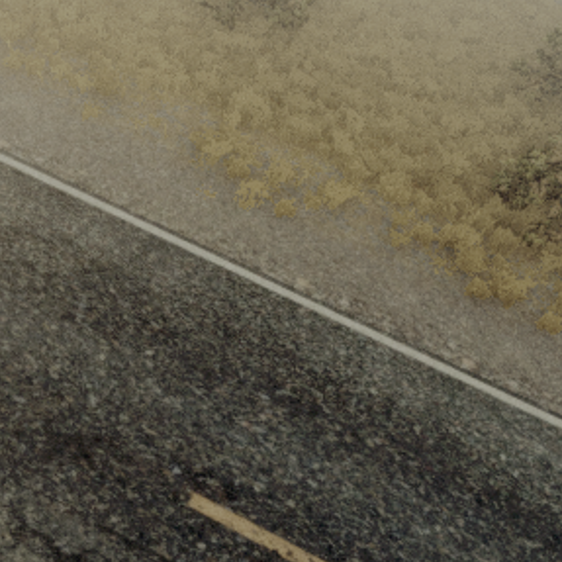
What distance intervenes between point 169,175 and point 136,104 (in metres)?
2.01

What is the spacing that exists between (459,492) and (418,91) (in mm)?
9833

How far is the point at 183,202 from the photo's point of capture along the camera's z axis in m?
11.2

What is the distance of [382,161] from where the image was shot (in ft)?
44.5

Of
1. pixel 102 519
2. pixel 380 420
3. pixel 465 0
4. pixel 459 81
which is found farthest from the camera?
pixel 465 0

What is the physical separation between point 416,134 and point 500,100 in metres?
3.63

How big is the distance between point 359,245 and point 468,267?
2044mm

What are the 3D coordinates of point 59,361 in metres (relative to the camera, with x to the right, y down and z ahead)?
(-3.06, 1.07, 8.63)

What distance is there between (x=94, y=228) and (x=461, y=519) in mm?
6652

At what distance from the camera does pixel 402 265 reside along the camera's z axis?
12161mm

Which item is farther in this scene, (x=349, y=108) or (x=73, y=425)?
(x=349, y=108)

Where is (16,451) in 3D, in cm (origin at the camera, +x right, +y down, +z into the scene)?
(-328, 205, 786)

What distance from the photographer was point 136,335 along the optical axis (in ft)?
30.3

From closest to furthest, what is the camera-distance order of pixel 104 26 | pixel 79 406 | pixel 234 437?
pixel 79 406 < pixel 234 437 < pixel 104 26

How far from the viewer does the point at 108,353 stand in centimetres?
894

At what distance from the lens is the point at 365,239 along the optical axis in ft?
40.1

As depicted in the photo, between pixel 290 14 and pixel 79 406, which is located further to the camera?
pixel 290 14

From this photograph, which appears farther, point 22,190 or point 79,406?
point 22,190

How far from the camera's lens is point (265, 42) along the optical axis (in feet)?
48.8

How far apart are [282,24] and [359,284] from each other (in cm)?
709

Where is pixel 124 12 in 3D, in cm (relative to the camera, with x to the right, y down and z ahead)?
(-374, -643, 1384)

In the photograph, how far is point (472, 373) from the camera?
11.2 m

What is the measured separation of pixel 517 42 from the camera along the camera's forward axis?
60.6ft
